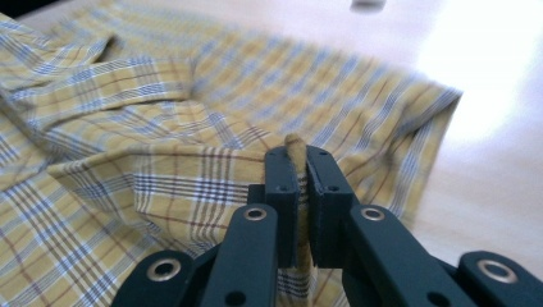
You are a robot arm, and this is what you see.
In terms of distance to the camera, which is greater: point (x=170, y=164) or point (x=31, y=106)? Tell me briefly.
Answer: From the camera's viewpoint, the farther of point (x=170, y=164) and point (x=31, y=106) is point (x=31, y=106).
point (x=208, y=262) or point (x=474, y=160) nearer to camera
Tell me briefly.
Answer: For point (x=208, y=262) versus point (x=474, y=160), closer to the camera is point (x=208, y=262).
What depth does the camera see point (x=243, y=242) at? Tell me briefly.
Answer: Point (x=243, y=242) is at a depth of 2.4 in.
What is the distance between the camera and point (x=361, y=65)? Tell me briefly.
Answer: Looking through the camera, point (x=361, y=65) is about 11.8 in away.
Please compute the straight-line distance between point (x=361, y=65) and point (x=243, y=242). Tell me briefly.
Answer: distance from point (x=361, y=65) to point (x=243, y=242) is roughly 11.2 in
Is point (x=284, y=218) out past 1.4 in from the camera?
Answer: yes
